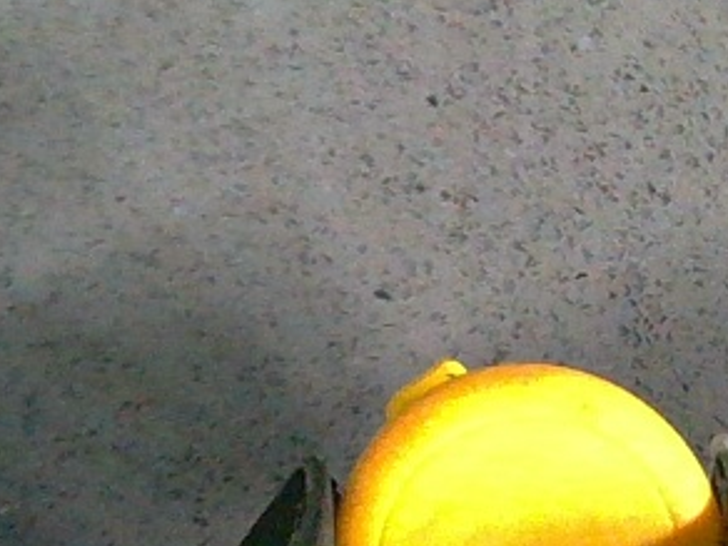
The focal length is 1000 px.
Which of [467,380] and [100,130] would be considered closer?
[467,380]

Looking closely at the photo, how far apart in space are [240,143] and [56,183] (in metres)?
0.05

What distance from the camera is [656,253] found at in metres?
0.25

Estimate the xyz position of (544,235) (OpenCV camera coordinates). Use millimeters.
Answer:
(47, -10, 256)

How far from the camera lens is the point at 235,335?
256 mm

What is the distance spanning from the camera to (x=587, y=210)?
0.844ft

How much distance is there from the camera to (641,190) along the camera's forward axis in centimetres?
25.7

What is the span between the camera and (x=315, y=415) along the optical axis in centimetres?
24.6

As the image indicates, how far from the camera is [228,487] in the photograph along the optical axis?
24.2 centimetres

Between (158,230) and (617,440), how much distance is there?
0.642 ft

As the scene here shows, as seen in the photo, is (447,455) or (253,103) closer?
(447,455)

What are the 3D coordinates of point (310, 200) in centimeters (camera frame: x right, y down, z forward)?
(-1.4, -1.9, 26.7)

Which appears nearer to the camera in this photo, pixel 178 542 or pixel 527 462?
pixel 527 462

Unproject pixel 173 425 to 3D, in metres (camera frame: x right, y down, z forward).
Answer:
(-0.047, 0.038, 0.249)

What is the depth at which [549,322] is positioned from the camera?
247 mm

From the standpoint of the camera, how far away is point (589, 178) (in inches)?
10.26

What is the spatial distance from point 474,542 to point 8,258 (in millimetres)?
210

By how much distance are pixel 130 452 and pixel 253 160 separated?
0.08 meters

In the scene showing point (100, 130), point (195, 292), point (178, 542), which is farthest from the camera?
point (100, 130)

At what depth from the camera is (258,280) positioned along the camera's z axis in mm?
260

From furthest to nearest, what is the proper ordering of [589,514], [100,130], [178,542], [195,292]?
[100,130]
[195,292]
[178,542]
[589,514]

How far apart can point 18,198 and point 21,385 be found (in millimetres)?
53

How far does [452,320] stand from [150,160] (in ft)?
0.31
